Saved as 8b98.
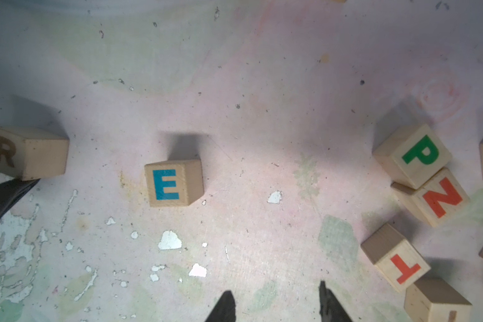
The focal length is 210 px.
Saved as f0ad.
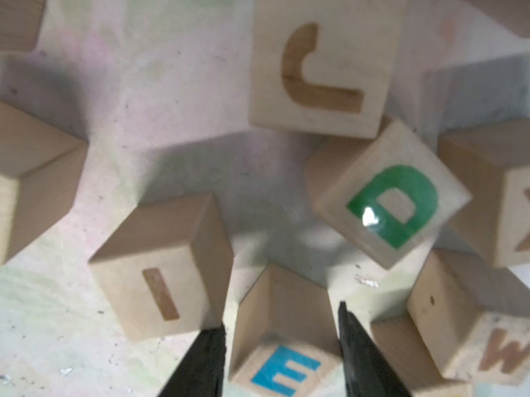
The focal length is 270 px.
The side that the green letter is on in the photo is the right.
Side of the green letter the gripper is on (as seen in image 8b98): left
